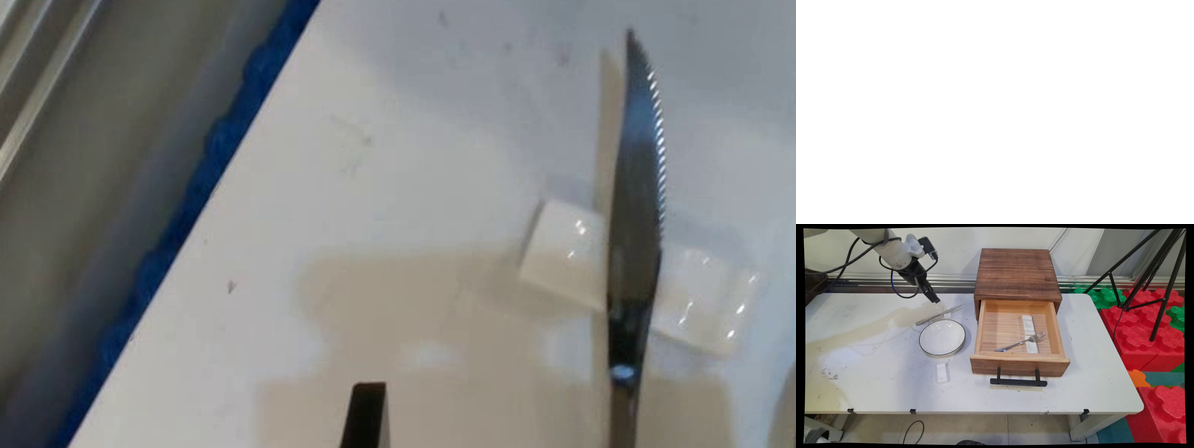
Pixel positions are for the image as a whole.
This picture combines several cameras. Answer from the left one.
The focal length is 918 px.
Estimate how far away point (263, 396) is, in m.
0.35
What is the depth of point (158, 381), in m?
0.36
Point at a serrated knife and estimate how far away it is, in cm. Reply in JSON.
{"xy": [632, 291], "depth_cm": 30.9}
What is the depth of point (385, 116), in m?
0.35
